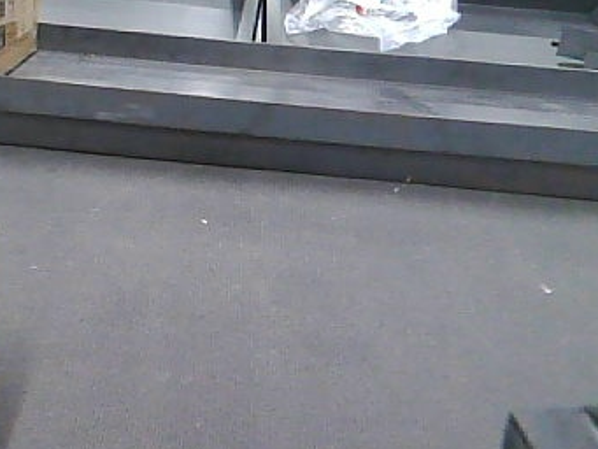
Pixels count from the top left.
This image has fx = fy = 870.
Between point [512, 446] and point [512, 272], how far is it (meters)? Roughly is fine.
Just about 0.71 meters.
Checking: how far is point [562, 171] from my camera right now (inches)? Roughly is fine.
The depth is 36 inches.
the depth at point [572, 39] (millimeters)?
About 1473 millimeters.
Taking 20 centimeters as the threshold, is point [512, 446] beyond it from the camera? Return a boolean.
False
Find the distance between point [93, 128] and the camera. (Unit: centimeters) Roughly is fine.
Roughly 87 centimeters from the viewpoint.
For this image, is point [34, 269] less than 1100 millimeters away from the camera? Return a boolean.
True
